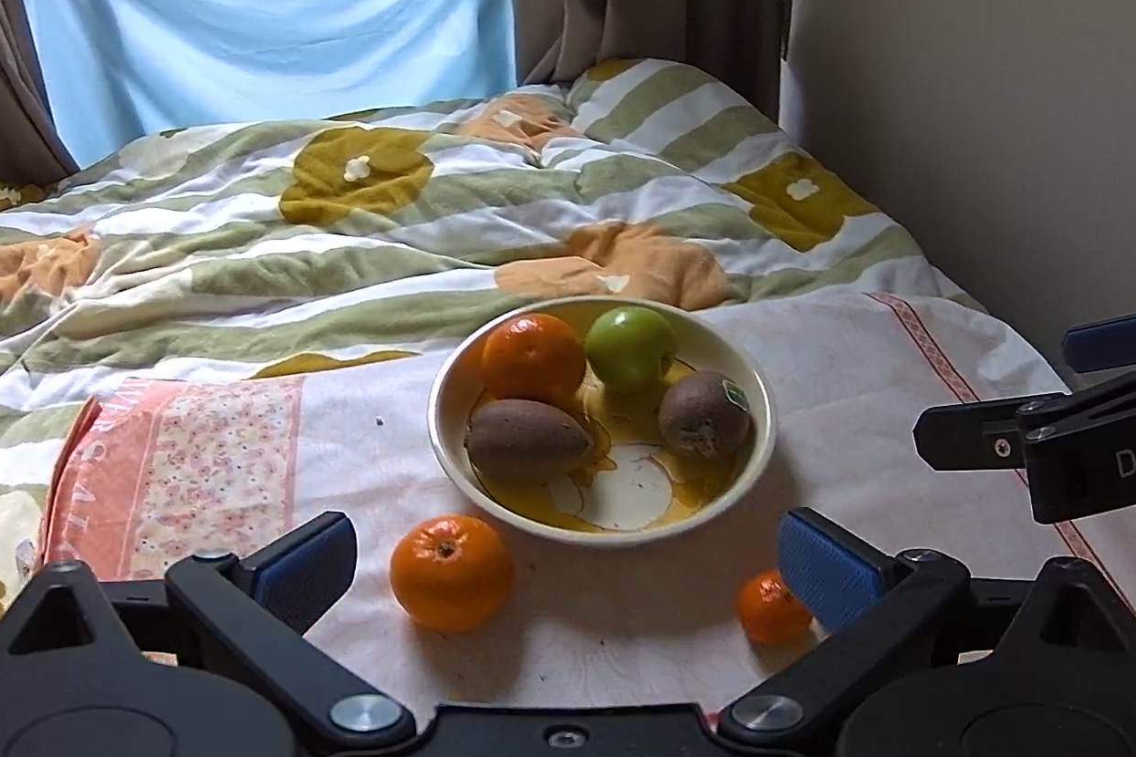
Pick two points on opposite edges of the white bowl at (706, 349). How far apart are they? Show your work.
Actual size ≈ 19.7 cm
Edge pixels: (428, 421), (774, 421)
Size in the image = 774 - 428 = 346 px
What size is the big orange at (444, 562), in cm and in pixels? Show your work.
Actual size ≈ 5.5 cm
Edge pixels: (417, 525), (485, 619)
Size in the image = sqrt((485 - 417)^2 + (619 - 525)^2) = 116 px
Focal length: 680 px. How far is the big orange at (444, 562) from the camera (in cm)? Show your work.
Depth = focal length * actual size / size in the image = 680 * 5.5 / 116 = 32.2 cm
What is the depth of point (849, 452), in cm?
40.2
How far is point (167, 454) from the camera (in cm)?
40.1
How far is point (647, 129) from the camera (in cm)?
117.2
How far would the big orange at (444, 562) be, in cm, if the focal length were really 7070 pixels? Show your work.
Depth = focal length * actual size / size in the image = 7070 * 5.5 / 116 = 335.2 cm
